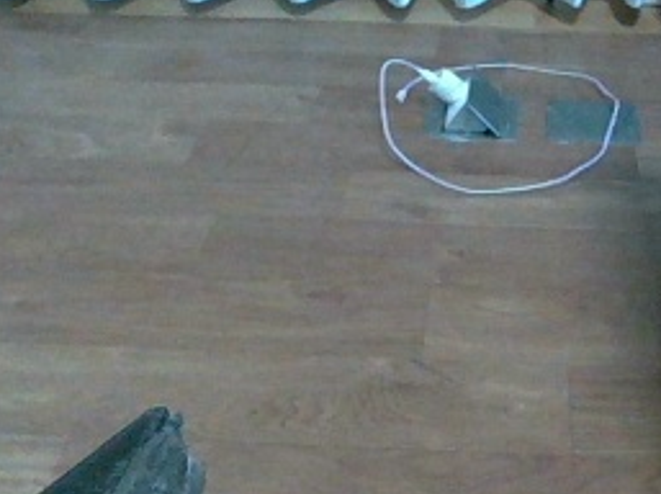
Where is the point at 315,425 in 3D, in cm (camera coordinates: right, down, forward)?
(-1.1, 15.2, 89.0)

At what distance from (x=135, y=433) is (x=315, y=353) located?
87.9 centimetres

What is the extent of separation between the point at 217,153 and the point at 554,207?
0.418 meters

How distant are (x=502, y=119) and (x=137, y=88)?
0.499 m

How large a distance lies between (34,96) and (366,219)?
550 millimetres

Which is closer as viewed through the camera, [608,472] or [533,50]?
[608,472]

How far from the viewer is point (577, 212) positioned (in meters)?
1.135

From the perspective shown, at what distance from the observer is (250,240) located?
3.704ft

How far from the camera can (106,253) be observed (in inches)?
44.21

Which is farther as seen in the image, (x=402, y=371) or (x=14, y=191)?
(x=14, y=191)

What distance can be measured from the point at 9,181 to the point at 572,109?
0.703 m

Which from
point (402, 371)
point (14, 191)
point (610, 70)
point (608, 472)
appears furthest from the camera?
point (610, 70)

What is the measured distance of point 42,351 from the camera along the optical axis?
1.001m

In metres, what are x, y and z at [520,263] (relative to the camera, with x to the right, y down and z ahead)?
(0.200, 0.017, 1.062)

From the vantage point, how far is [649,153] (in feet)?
4.070

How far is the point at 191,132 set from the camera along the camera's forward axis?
1.338m

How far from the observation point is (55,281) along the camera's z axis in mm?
1090

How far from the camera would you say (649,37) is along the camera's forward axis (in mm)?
1539

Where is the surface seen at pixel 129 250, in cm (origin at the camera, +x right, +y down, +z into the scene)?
(-20.5, 0.4, 112.5)

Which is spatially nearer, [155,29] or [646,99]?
[646,99]

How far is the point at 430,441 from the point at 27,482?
12.74 inches

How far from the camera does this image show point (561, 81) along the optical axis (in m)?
1.419

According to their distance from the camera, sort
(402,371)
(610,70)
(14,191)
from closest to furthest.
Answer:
(402,371) → (14,191) → (610,70)
